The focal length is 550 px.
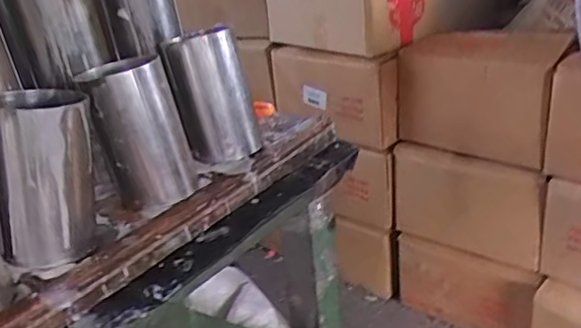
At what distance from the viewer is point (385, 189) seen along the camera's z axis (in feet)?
4.47

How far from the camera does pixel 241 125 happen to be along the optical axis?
54.7cm

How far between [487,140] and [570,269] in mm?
315

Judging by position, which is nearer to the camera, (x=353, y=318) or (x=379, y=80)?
(x=379, y=80)

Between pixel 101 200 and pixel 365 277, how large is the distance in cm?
103.4

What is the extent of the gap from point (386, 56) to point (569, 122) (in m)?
0.42

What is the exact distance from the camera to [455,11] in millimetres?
1474

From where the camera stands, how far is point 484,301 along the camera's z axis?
4.176ft

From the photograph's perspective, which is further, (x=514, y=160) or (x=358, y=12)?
(x=358, y=12)

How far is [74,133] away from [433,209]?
1009 millimetres

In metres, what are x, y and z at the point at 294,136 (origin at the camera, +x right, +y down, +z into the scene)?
(0.005, -0.030, 0.602)

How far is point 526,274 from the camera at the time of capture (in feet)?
3.92

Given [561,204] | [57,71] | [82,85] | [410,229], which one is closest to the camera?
[82,85]

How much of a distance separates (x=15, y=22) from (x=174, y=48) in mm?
136

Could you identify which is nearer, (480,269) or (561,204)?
(561,204)

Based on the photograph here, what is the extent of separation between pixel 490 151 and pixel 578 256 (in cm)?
28.5

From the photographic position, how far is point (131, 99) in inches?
17.80

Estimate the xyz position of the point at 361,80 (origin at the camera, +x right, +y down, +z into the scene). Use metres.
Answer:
(0.166, -0.195, 1.288)

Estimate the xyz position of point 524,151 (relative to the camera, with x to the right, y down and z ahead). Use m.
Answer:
(0.510, -0.028, 1.202)

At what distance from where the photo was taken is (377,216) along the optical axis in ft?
4.53

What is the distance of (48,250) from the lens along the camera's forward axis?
43.7 centimetres

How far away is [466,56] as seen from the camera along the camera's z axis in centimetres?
116.9

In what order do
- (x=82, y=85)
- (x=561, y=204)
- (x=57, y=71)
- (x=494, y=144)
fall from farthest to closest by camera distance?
(x=494, y=144), (x=561, y=204), (x=57, y=71), (x=82, y=85)
